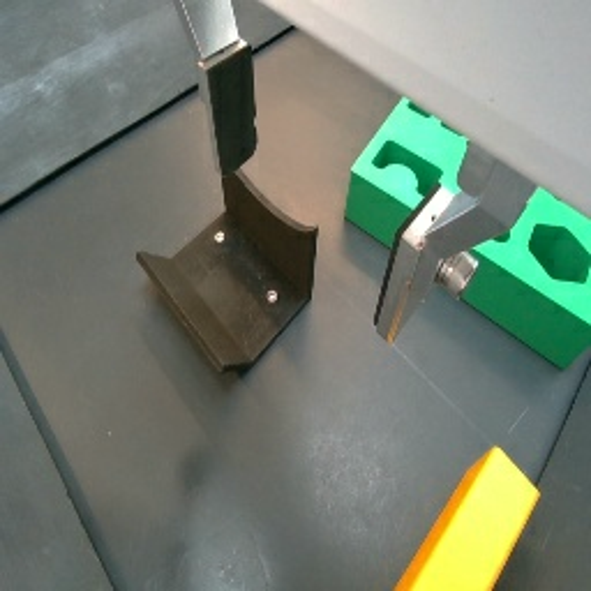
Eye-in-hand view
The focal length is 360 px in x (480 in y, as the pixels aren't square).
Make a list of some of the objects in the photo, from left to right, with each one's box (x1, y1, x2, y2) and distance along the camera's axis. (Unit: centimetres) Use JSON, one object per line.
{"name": "black plastic bracket", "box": [136, 173, 319, 372], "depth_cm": 34.5}
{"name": "green block with holes", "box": [346, 99, 591, 367], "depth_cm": 29.5}
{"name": "yellow block", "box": [395, 448, 540, 591], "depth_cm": 21.3}

